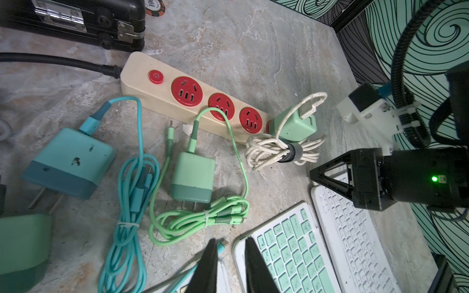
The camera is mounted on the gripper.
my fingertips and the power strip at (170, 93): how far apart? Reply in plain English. It measures 15.9 centimetres.
